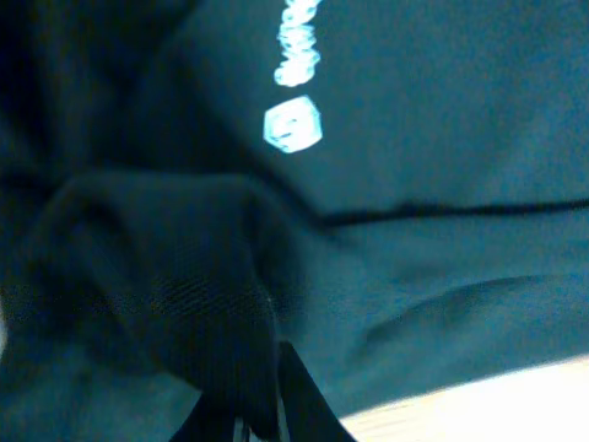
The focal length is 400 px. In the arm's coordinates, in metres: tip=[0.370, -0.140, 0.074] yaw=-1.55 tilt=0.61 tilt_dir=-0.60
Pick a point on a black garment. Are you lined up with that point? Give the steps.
Black garment: pixel (419, 249)
Going straight down, the gripper lands at: (179, 305)
Offset right in the picture ≈ 0.121 m
Offset up in the picture ≈ 0.023 m
Picture right, in the arm's axes = (cos(yaw), sin(yaw)) = (cos(-1.55), sin(-1.55)) = (0.021, -1.000)
Picture up, in the arm's axes = (-sin(yaw), cos(yaw)) = (1.000, 0.021)
Move = offset right × picture right + offset up × picture up = 0.121 × (0.021, -1.000) + 0.023 × (1.000, 0.021) = (0.026, -0.121) m
Goal = tip + move = (0.370, -0.140) + (0.026, -0.121) = (0.396, -0.261) m
Distance to move = √(0.026² + (-0.121)²) = 0.124 m
Lined up (within 0.02 m)? 0.124 ≥ 0.02, so no
